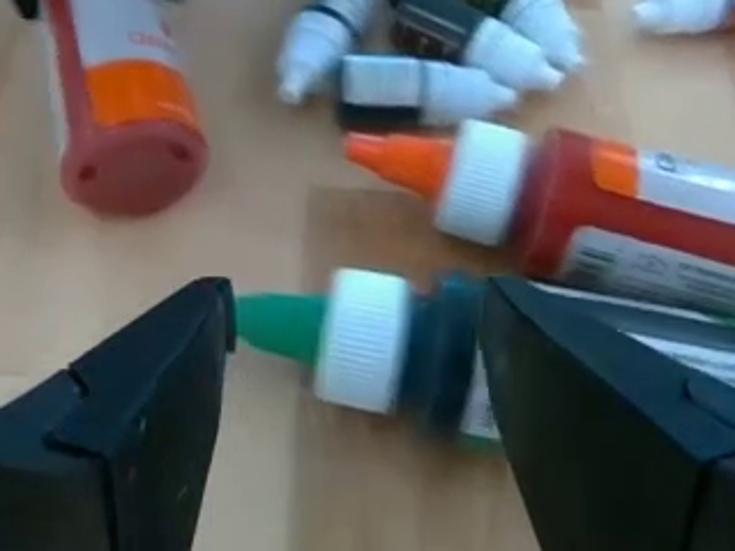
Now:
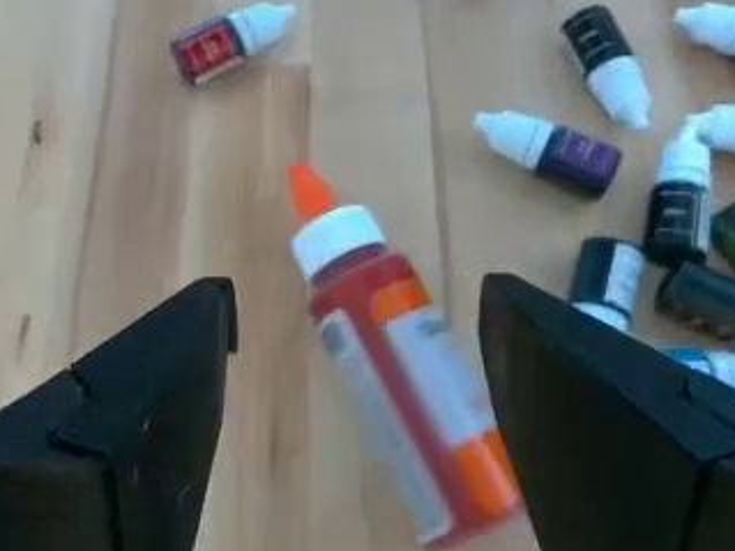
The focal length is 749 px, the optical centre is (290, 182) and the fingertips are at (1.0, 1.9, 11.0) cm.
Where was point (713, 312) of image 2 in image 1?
[438, 29]
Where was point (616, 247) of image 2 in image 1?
out of view
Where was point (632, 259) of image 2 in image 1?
out of view
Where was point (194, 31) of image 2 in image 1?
out of view
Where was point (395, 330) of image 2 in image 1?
out of view
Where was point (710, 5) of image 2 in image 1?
out of view
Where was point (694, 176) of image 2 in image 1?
out of view
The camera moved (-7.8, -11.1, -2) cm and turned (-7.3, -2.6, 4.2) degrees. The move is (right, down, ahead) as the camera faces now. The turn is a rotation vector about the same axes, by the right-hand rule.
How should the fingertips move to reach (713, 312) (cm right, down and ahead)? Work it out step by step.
In image 1: (438, 29)
Lens distortion: small
Corrected for the turn = (438, 29) rotated by (7.3, 2.6, -4.2) degrees = (464, -88)
Shift in y = -88 - 312 = -400 px
Pixels from centre = -88 - 182 = -270 px
Depth = (focal length * move down - pixels from centre * move ahead) / shift = (749 * (-11.1) - (-270) * (-2)) / (-400) = (-8313.9 - 540) / (-400) = -8853.9 / (-400) = 22.1 cm
Right of the camera = (x - centre x) * depth / focal length = (713 - 290) * 22.1 / 749 = 12.5 cm
Down from the camera = (y - centre y) * depth / focal length = (312 - 182) * 22.1 / 749 = 3.8 cm
Offset = (right, down, depth) - fingertips = (12.5, 3.8, 22.1) - (1.0, 1.9, 11.0) = (11.5, 1.9, 11.1) cm
Between the fingers? no
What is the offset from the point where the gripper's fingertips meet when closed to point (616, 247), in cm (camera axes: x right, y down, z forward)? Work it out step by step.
In image 1: out of view, so can't triangulate
Depth by eye: about 22.7 cm
Right of the camera = (x - centre x) * depth / focal length = (616 - 290) * 22.7 / 749 = 9.9 cm
Down from the camera = (y - centre y) * depth / focal length = (247 - 182) * 22.7 / 749 = 2.0 cm
Offset = (right, down, depth) - fingertips = (9.9, 2.0, 22.7) - (1.0, 1.9, 11.0) = (8.9, 0.1, 11.7) cm
Between the fingers? no
